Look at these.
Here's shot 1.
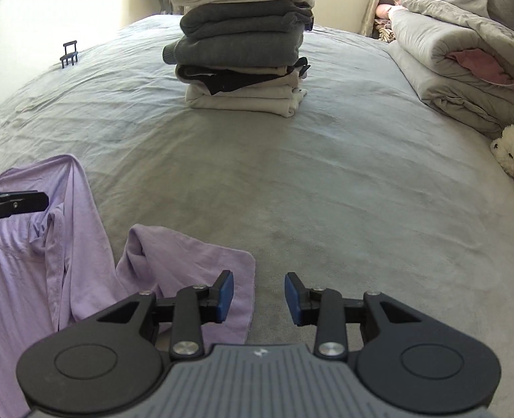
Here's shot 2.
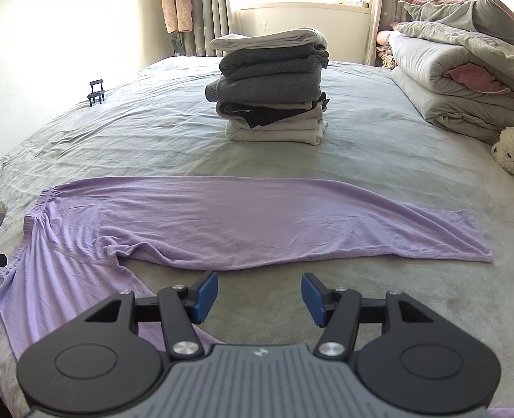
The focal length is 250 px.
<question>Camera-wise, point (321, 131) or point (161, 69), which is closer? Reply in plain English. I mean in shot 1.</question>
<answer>Looks like point (321, 131).</answer>
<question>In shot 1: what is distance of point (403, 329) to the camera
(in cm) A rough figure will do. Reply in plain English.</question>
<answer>Close to 6 centimeters.</answer>
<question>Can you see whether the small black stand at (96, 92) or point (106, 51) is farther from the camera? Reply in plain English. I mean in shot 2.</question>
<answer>Point (106, 51) is the more distant one.</answer>
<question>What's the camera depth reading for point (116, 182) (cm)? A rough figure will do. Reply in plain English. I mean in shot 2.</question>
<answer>About 37 centimeters.</answer>
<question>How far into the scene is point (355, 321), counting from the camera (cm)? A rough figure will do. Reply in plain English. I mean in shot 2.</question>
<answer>The depth is 7 centimeters.</answer>
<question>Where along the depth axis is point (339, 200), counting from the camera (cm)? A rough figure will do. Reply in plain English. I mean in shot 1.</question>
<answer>25 centimeters, roughly.</answer>
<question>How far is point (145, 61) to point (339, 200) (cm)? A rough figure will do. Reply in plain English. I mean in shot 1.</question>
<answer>Somewhere around 64 centimeters.</answer>
